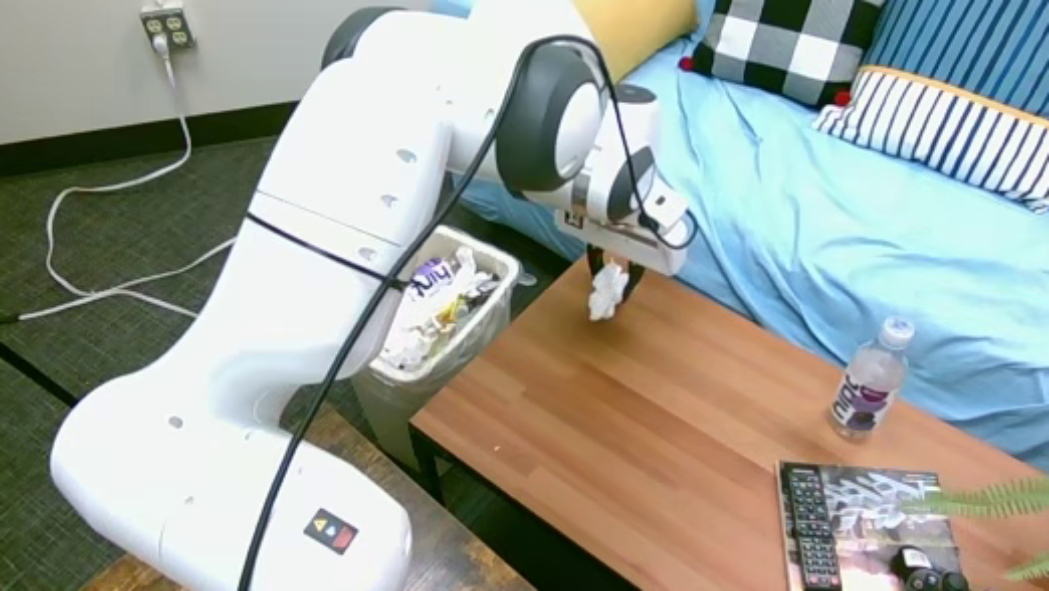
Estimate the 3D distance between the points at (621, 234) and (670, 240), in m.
0.08
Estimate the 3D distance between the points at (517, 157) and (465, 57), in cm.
7.8
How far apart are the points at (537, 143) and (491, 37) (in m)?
0.09
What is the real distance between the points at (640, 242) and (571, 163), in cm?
55.0
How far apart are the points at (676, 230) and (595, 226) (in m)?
0.12
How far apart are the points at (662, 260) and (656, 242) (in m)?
0.03
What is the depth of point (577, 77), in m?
0.53
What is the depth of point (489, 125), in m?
0.53
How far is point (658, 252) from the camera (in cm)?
106.9
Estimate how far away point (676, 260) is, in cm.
106.2
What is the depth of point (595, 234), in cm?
112.2
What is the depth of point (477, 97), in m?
0.53
